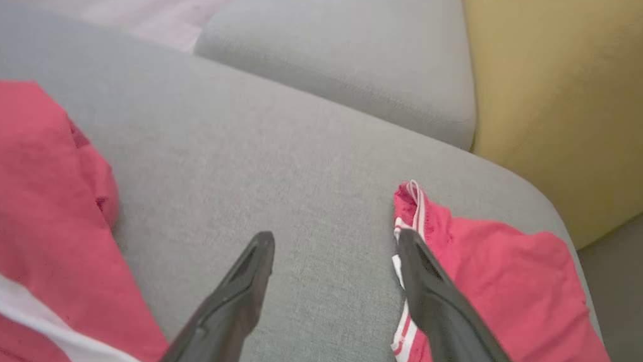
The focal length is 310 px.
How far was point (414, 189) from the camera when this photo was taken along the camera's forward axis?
29.9cm

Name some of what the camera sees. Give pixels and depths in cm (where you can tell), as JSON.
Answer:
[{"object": "garment", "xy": [9, 202]}, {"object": "yellow backrest", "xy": [590, 88], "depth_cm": 43.1}]

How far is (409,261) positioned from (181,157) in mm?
270

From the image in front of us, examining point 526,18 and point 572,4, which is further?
point 526,18

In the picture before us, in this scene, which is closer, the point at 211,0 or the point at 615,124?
the point at 615,124

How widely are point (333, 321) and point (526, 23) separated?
692mm

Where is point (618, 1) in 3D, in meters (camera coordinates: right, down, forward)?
(0.388, -0.237, 0.398)

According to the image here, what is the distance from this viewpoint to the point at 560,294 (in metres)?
0.278

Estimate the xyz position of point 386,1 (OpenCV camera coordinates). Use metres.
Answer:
(0.162, -0.444, 0.812)

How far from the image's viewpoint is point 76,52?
38.9 centimetres

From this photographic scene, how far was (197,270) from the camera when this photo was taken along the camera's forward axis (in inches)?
9.28

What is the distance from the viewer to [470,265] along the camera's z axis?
258 mm

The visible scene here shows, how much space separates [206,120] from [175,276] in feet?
0.589

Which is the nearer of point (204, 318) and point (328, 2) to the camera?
point (204, 318)

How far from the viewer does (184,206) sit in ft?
0.884

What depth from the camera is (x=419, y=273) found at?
0.082 meters

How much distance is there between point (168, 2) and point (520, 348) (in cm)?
165.1

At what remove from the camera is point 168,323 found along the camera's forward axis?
21.0 centimetres
